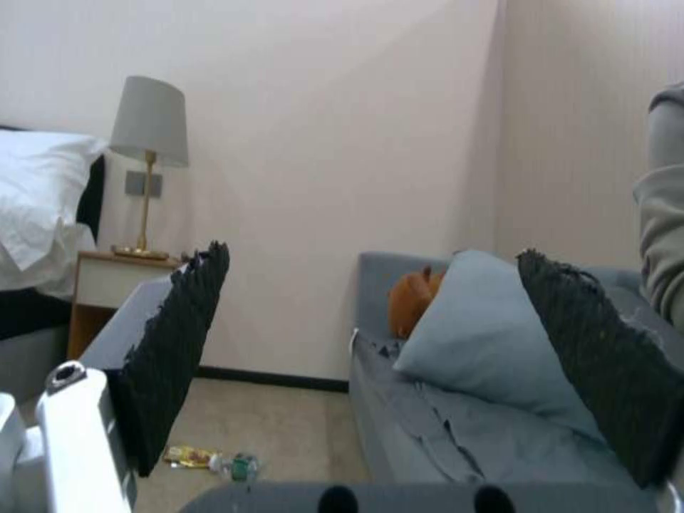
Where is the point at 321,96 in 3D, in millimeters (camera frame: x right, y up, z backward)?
(-112, 668, -1898)

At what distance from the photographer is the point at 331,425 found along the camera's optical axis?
57.69 inches

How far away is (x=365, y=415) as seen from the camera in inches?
40.37

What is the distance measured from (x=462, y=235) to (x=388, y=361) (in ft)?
3.74

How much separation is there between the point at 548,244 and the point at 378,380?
1.07 metres

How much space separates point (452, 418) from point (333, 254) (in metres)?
1.29

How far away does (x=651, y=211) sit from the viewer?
0.57m

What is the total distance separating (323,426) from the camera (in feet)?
4.77

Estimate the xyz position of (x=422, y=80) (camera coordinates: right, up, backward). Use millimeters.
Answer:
(459, 760, -1964)

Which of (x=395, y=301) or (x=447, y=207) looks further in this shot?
(x=447, y=207)

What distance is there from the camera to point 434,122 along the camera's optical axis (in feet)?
6.44

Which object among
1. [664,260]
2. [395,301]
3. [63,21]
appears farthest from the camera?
[63,21]

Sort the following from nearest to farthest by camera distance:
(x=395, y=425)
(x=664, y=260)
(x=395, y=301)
(x=664, y=260)
(x=395, y=425)
(x=395, y=301)

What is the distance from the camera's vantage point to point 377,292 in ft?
5.71

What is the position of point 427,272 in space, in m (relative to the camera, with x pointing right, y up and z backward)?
(0.377, -0.045, -1.524)

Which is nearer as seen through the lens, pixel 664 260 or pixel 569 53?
pixel 664 260

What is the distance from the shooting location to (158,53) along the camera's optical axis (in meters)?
1.81

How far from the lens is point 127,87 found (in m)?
1.48

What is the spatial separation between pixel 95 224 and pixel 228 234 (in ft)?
2.08

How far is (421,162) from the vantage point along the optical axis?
6.379ft

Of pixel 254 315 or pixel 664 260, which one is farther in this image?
pixel 254 315

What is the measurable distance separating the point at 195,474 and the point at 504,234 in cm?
167.1

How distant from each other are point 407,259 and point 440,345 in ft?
3.17
